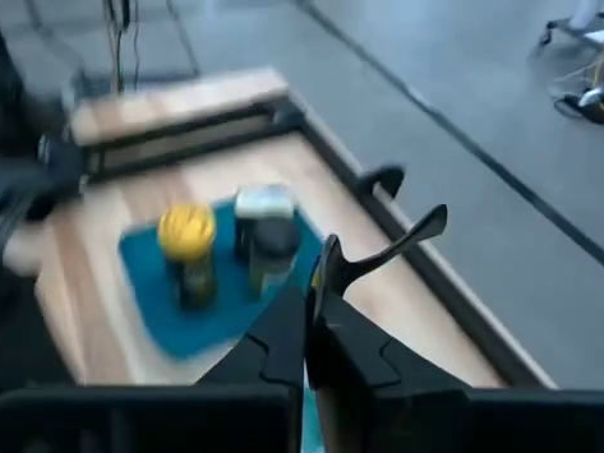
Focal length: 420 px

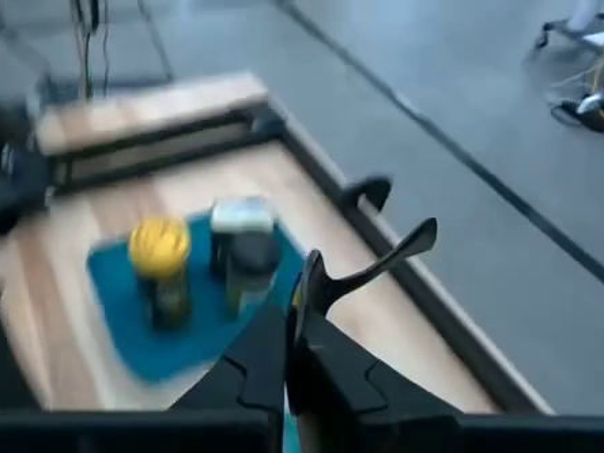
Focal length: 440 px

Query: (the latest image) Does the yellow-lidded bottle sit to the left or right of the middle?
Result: Left.
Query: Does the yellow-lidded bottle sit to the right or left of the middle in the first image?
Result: Left.
